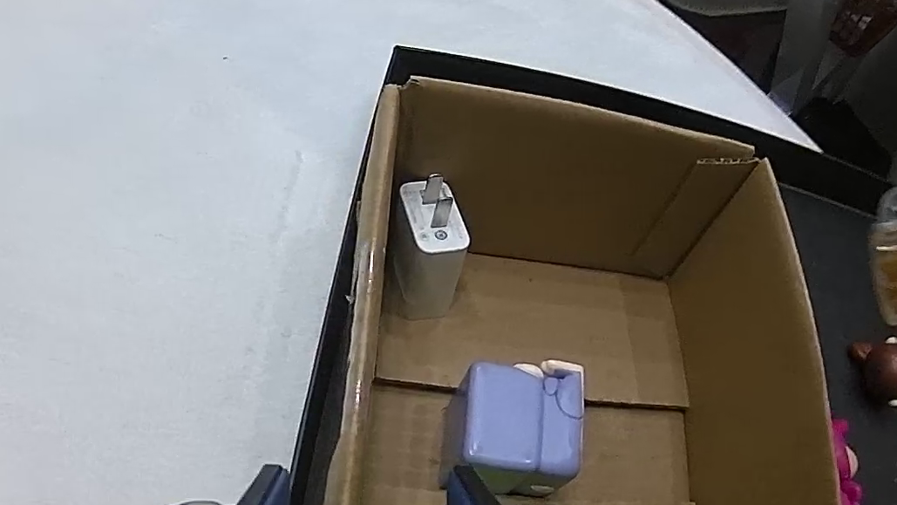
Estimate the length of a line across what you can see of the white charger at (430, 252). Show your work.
True span ≈ 5.8 cm
Opposite edges: (430, 175), (430, 317)
Apparent span = 317 - 175 = 142 px
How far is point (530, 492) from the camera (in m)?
0.228
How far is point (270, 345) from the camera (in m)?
0.271
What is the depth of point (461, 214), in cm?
26.7
